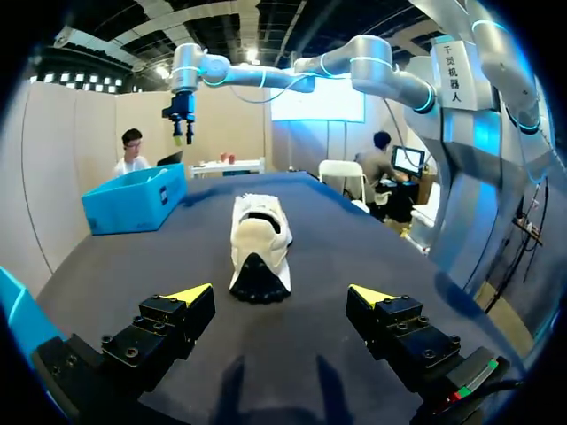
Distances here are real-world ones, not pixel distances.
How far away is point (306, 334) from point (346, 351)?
0.057 metres

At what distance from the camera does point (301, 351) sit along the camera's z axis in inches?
7.05

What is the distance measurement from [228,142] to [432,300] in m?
2.499

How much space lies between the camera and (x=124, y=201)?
383mm

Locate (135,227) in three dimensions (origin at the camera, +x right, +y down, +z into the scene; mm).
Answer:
(-422, 30, 421)

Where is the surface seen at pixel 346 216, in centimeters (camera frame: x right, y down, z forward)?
(19.4, -0.1, 53.6)

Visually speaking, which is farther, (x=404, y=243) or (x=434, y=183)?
(x=434, y=183)

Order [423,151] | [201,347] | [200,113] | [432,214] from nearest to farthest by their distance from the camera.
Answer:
[201,347], [432,214], [423,151], [200,113]

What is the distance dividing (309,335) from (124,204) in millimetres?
542

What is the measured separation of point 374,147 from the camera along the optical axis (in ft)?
6.395

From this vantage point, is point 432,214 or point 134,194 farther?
point 432,214

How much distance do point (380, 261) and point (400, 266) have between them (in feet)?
0.144

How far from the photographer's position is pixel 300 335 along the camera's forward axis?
0.201 m

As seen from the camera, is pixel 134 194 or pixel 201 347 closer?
pixel 201 347

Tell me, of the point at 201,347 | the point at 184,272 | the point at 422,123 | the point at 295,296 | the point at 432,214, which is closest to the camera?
the point at 201,347

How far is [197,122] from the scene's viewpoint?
2111mm

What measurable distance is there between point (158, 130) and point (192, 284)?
2784 mm

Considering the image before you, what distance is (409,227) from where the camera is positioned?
2.098 metres

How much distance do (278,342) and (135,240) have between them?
0.446 m

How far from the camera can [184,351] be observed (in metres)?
0.060

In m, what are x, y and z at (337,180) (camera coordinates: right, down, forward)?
(0.652, -0.432, 2.114)

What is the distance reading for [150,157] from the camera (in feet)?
6.904

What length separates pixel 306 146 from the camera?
2240 mm
